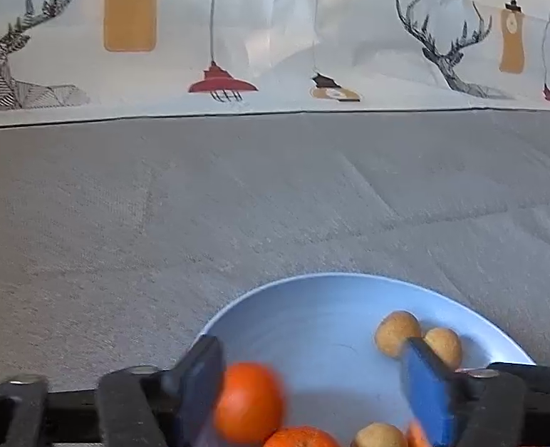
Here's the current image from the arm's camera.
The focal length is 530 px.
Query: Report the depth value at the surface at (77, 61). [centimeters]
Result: I'd estimate 52.8 centimeters.
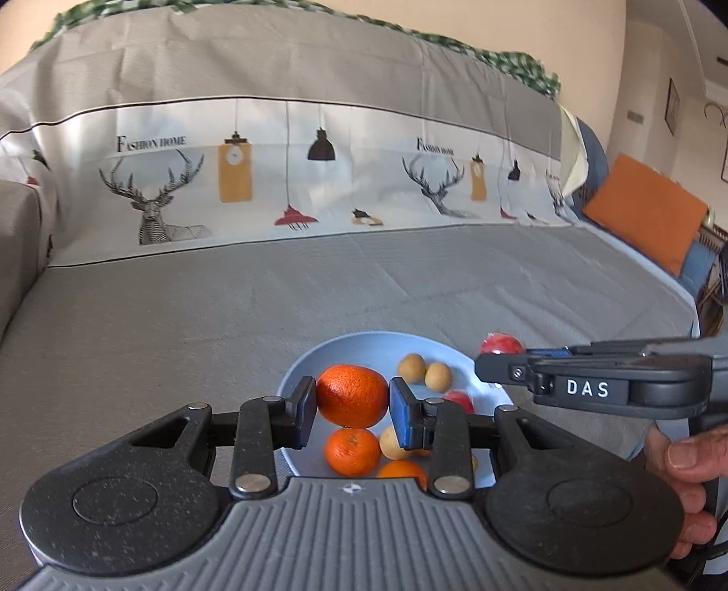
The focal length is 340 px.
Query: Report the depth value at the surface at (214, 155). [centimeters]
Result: I'd estimate 51.5 centimeters.
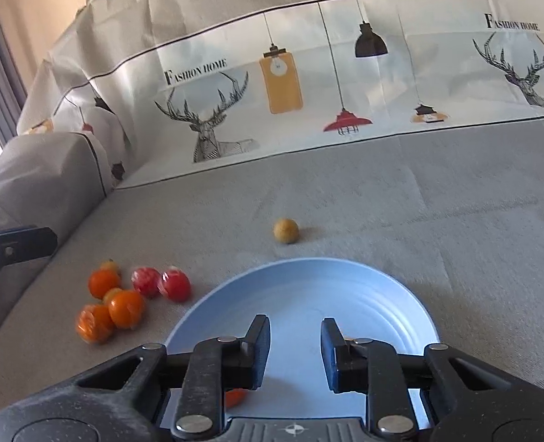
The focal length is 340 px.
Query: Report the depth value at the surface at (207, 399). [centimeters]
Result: I'd estimate 6.6 centimeters.
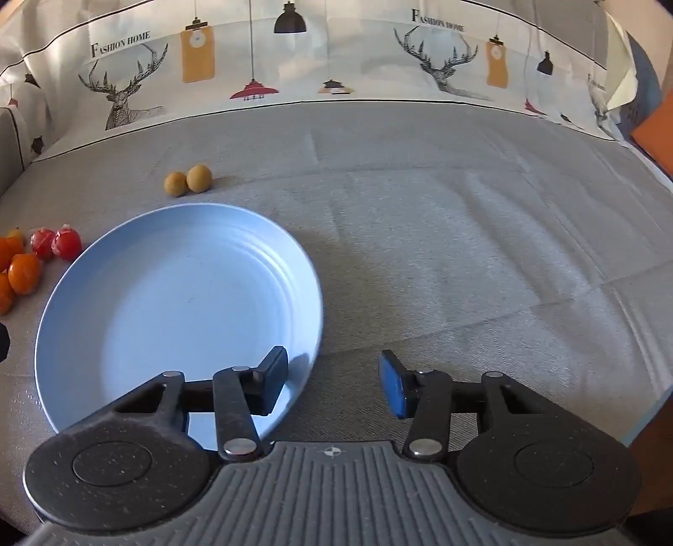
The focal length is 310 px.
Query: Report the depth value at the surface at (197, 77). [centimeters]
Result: I'd estimate 42.8 centimeters.
